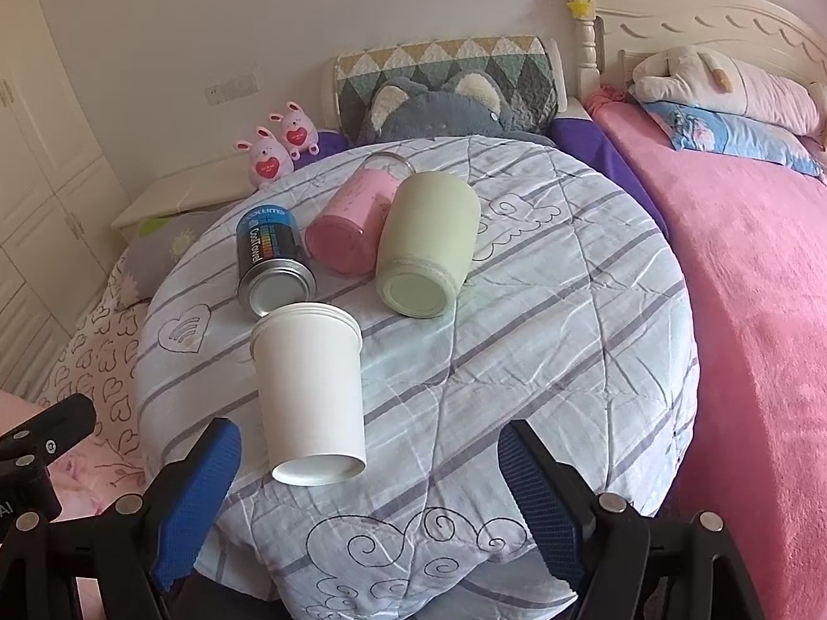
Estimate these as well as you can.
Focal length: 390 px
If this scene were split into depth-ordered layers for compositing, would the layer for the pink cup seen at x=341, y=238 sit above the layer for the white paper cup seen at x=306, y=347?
No.
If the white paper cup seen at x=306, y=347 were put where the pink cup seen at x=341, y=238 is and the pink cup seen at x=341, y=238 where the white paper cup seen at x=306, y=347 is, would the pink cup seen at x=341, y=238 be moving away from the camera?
No.
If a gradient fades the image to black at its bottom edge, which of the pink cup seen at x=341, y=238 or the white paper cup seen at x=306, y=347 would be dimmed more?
The white paper cup.
